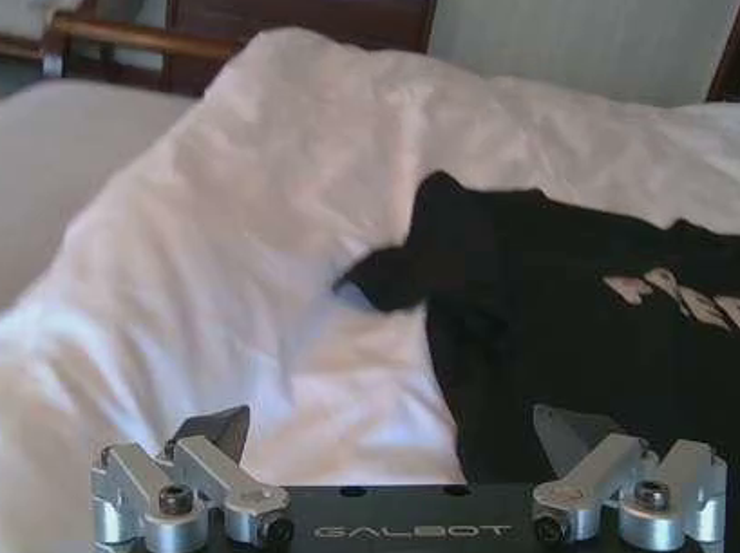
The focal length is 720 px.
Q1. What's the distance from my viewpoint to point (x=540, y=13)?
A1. 12 feet

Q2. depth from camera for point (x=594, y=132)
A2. 4 feet

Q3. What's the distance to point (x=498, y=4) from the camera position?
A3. 12 feet

